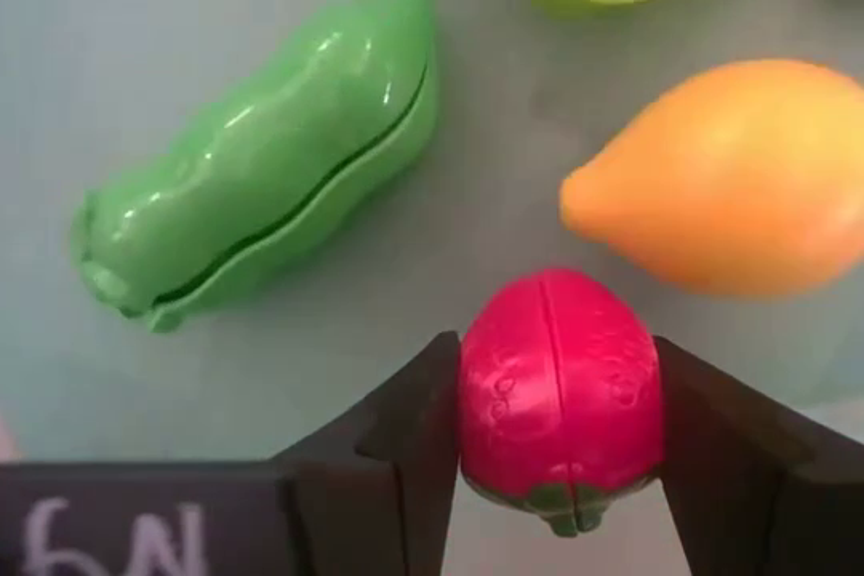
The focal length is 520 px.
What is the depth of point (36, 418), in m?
0.123
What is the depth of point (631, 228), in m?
0.095
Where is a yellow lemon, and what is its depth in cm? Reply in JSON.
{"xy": [744, 176], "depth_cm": 8.2}
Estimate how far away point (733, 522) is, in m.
0.069
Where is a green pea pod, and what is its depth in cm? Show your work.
Position in the image: (260, 160)
Opposite edges: (101, 301), (434, 36)
Size in the image = sqrt((434 - 101)^2 + (301 - 36)^2) = 426 px
True size: about 7.9 cm
Depth = focal length * true size / size in the image = 520 * 7.9 / 426 = 9.6 cm
